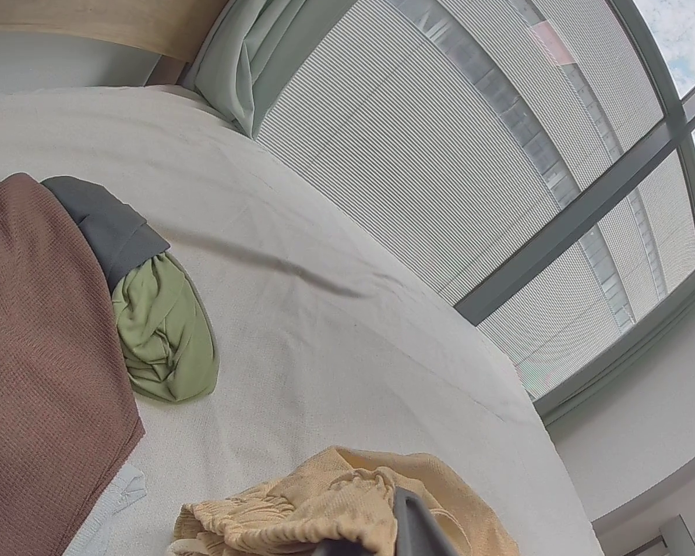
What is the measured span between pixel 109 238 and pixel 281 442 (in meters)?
0.246

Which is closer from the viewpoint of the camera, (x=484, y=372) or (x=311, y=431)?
(x=311, y=431)

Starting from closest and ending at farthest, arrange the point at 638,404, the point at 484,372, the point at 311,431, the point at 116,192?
1. the point at 311,431
2. the point at 116,192
3. the point at 484,372
4. the point at 638,404

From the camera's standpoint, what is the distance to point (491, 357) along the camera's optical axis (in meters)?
1.212

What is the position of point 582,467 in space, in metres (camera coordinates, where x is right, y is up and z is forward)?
(1.479, -1.140, 1.308)

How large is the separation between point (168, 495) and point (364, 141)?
1197 mm

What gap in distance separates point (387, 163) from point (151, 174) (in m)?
0.921

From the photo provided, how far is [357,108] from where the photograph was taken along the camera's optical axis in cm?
107.6

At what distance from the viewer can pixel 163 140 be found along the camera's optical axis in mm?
552

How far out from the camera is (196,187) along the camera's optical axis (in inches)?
19.87

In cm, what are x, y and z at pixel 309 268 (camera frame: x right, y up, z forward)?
(-7.1, 1.8, 57.3)

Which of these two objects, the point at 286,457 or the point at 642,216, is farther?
the point at 642,216

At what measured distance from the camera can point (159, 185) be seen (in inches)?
16.89

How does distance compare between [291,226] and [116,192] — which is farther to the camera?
[291,226]

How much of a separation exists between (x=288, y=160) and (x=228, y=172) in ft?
1.741

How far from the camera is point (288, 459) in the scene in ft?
0.821

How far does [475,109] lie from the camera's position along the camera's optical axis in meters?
1.088

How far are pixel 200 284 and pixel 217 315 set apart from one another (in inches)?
1.82

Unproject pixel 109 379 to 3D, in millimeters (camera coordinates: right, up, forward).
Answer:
(-180, -67, 185)

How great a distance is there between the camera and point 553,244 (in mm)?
1263

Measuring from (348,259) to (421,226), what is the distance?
649mm

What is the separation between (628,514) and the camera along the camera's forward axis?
1.100 m

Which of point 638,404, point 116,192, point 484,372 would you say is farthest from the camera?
point 638,404
